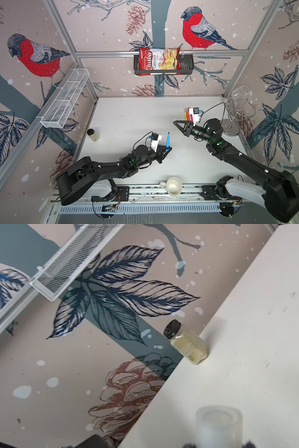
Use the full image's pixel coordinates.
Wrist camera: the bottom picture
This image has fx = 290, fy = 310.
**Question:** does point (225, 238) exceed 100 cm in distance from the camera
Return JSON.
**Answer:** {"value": false}

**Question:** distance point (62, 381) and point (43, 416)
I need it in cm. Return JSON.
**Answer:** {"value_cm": 8.3}

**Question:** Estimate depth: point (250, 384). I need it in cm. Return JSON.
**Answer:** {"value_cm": 49.4}

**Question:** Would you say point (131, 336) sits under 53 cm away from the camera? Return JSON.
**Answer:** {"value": false}

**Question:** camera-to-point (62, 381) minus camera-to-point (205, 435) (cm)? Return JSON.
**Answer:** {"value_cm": 67.7}

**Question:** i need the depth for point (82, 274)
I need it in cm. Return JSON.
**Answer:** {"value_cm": 72.7}

